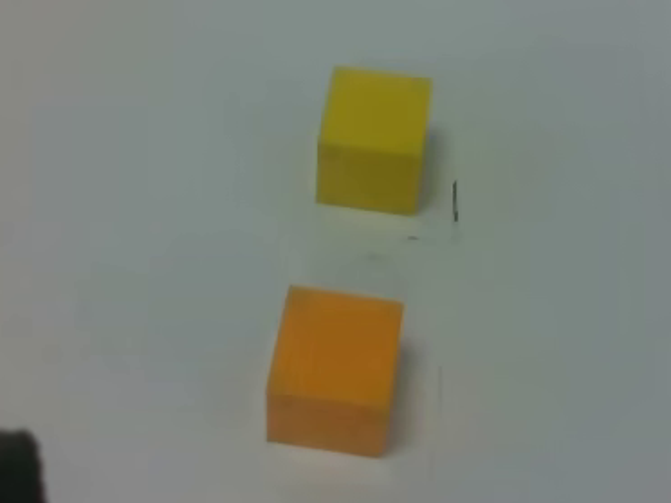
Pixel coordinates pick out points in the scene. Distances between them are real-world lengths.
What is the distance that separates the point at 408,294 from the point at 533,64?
143 mm

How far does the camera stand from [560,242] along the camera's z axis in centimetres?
44.8

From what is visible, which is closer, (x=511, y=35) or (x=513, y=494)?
(x=513, y=494)

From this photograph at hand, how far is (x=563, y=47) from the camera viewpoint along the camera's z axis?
1.682 ft

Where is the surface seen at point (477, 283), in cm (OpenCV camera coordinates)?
(5.6, 1.3, 43.6)

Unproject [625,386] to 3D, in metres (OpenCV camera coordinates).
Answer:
(0.109, 0.051, 0.412)

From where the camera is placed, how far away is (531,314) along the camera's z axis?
0.43 metres

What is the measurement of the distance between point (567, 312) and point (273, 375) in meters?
0.13

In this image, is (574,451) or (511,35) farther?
(511,35)

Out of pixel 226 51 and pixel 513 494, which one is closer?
pixel 513 494

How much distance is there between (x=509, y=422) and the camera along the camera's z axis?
0.40 meters

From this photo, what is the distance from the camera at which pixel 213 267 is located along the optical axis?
1.429ft

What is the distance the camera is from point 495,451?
396 mm

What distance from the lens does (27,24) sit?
0.51m

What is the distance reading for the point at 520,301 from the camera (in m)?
0.43

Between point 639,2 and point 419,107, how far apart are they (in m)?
0.17

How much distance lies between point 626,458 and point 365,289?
0.381ft

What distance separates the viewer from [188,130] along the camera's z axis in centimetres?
47.5

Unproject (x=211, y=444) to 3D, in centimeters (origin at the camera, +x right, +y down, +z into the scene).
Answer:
(-4.3, 6.8, 39.3)

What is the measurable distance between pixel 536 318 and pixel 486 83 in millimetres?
125

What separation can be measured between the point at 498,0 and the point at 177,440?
0.882 feet
